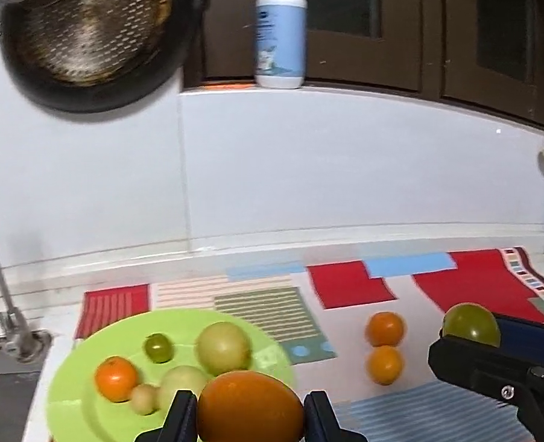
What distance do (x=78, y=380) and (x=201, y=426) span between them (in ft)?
0.82

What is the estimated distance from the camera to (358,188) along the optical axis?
1.638ft

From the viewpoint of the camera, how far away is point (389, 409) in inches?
10.92

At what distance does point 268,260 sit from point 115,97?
0.910 ft

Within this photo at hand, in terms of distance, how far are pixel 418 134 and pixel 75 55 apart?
0.44m

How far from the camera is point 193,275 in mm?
463

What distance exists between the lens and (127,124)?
15.52 inches

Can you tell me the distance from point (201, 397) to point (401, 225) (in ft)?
1.60

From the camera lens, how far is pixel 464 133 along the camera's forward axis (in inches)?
20.09

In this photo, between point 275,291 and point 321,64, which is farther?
point 321,64

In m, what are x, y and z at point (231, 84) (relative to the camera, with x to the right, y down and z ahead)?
(-0.048, -0.178, 0.455)

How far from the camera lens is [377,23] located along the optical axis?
49.5 centimetres

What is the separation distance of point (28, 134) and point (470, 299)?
1.959 feet

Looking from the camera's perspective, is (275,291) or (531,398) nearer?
(531,398)

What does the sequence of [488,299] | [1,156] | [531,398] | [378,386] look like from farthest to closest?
[488,299] → [1,156] → [378,386] → [531,398]

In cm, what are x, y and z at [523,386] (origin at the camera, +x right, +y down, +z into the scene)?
(8.1, 4.6, 8.9)

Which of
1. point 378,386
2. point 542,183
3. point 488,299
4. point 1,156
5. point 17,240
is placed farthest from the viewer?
point 542,183

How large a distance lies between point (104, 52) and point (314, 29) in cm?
28.9

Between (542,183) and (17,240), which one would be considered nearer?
(17,240)

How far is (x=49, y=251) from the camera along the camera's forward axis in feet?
1.36

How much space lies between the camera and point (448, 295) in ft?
1.50

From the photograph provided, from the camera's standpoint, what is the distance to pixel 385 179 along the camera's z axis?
50.5 centimetres

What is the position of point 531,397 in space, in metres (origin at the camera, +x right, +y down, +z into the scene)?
(0.080, 0.047, 0.082)
